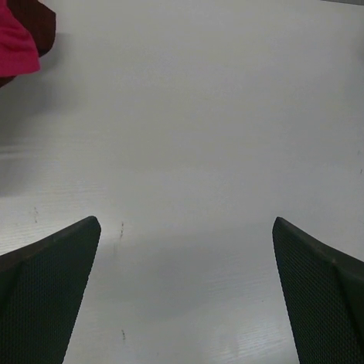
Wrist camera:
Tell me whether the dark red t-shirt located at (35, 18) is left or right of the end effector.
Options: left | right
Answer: left
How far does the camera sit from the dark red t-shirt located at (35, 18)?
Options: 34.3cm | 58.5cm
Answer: 34.3cm
